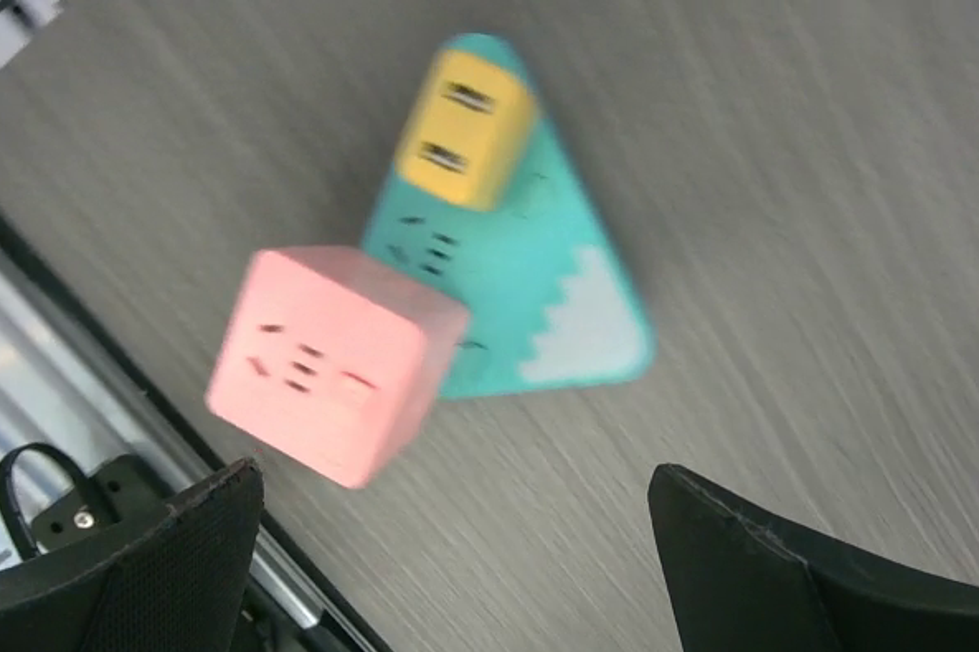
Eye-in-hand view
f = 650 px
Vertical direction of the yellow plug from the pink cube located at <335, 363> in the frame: up
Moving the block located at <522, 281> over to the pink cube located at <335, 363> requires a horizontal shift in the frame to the left.
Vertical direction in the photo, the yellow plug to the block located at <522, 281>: down.
